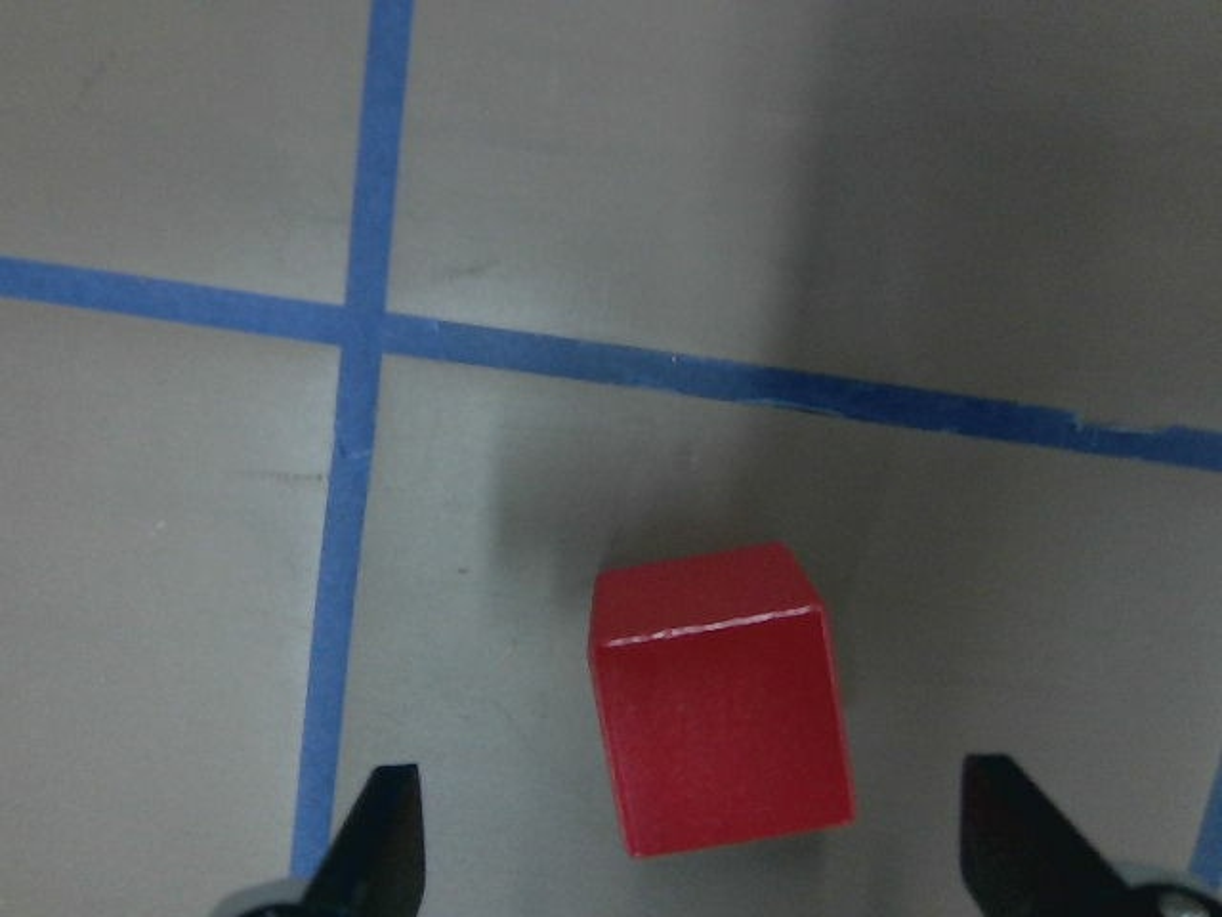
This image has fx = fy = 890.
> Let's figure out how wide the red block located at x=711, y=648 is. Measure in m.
0.048
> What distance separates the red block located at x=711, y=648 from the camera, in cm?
17.7
